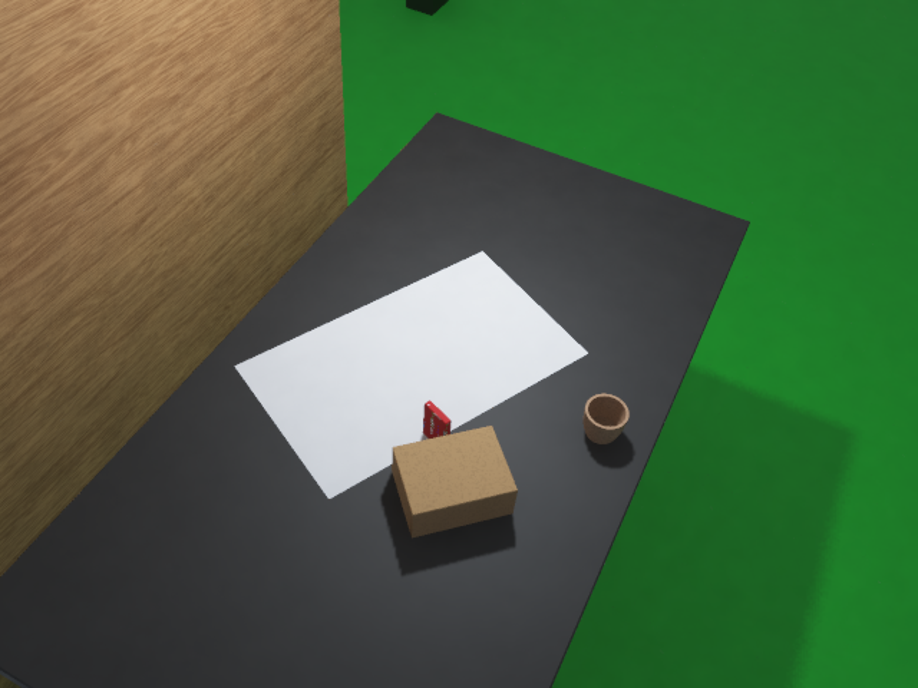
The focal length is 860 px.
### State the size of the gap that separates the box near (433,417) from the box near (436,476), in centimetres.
0.8 cm

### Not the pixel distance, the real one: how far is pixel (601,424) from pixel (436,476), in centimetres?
23.4 cm

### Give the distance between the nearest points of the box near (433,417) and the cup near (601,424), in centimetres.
16.3 cm

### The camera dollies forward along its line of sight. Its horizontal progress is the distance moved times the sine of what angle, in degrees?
41°

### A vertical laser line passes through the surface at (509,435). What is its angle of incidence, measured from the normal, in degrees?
0°

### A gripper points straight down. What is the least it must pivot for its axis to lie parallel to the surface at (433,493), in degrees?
90°

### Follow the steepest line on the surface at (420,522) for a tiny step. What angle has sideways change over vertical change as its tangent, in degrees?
0°

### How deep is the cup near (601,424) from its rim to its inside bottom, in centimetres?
3.5 cm

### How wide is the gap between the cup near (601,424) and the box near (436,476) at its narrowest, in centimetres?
11.6 cm

